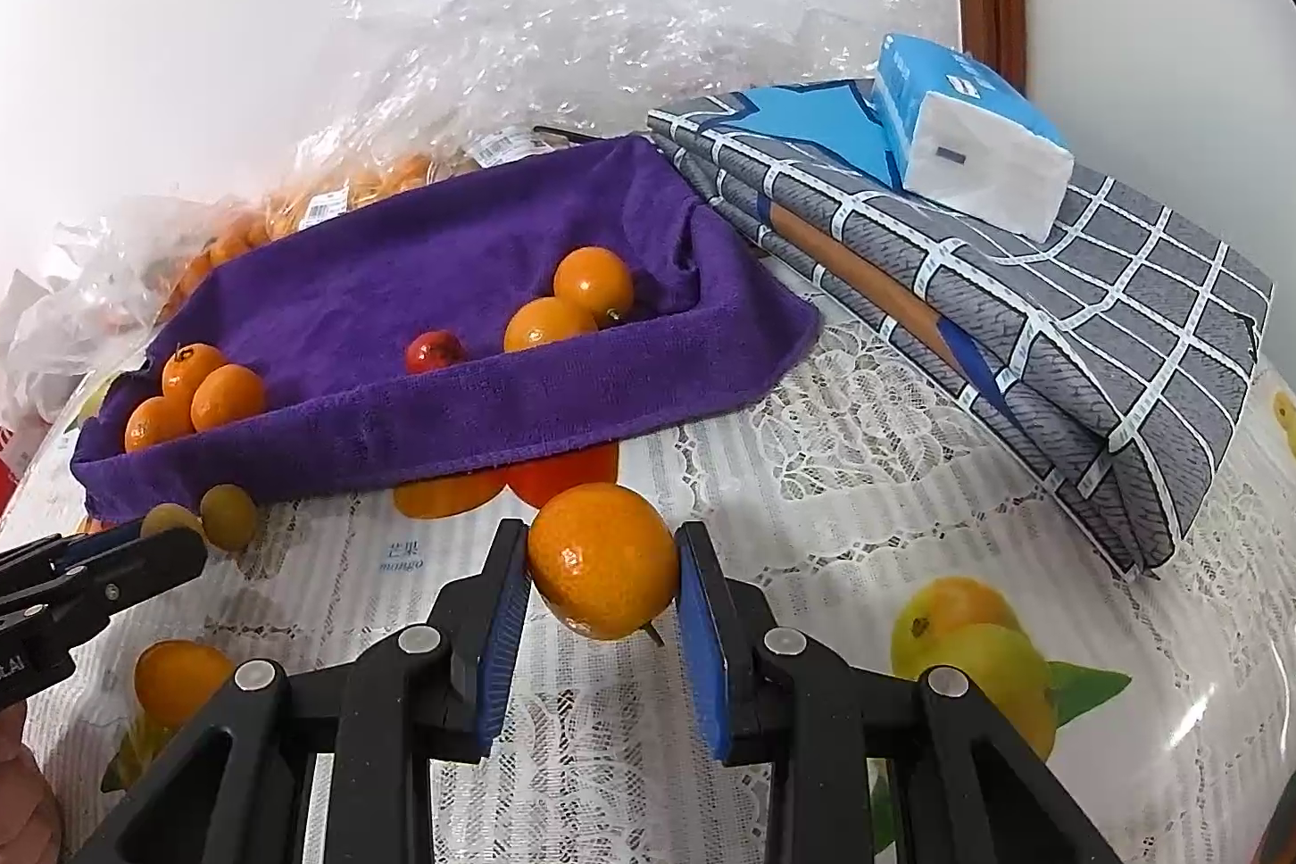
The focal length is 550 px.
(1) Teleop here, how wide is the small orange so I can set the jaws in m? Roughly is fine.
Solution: 0.03 m.
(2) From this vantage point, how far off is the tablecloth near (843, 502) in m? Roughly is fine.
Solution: 0.15 m.
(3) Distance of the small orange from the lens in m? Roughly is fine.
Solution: 0.10 m.
